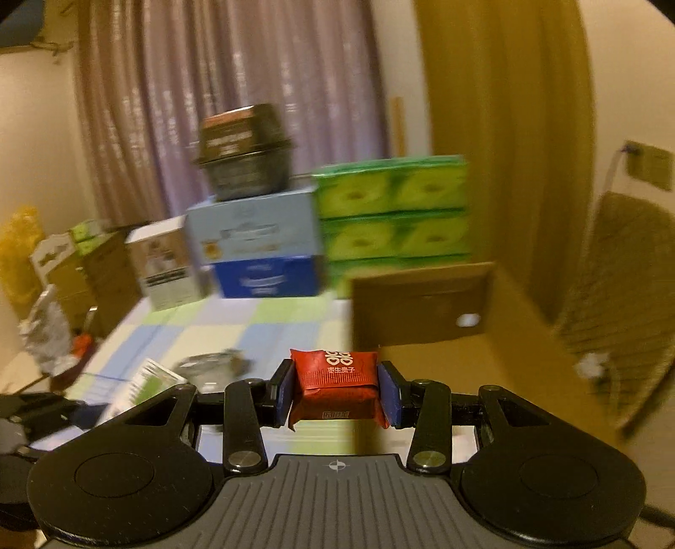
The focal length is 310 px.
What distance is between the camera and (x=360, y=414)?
12.7 centimetres

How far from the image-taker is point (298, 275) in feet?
2.056

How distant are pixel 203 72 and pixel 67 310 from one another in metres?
1.294

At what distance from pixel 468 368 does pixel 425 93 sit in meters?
0.589

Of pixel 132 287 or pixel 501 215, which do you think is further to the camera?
pixel 132 287

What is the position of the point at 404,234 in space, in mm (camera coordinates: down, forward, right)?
(-100, 537, 119)

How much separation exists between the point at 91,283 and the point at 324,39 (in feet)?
4.925

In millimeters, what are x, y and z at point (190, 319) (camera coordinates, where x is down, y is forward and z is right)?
(58, 630, -314)

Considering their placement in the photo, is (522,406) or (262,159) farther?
(262,159)

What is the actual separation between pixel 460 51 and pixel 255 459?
0.804 m

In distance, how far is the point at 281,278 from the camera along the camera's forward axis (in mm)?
635

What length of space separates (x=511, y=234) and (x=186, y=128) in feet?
5.128

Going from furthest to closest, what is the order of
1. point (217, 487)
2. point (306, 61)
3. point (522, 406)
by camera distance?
1. point (306, 61)
2. point (522, 406)
3. point (217, 487)

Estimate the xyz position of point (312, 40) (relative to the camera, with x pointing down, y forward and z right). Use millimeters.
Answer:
(-1194, 1148, -112)

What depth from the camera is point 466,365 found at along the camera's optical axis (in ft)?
1.392

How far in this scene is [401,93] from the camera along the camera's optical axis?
2.898 feet

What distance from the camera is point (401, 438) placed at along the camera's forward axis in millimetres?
306

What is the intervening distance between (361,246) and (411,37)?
1.839 ft

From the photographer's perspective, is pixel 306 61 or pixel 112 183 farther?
pixel 112 183

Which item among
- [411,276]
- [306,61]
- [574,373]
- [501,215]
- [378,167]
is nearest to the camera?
[574,373]

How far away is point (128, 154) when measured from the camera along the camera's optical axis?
1.421m

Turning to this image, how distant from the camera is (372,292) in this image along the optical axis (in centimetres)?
43.6

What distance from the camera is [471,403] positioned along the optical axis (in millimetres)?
85
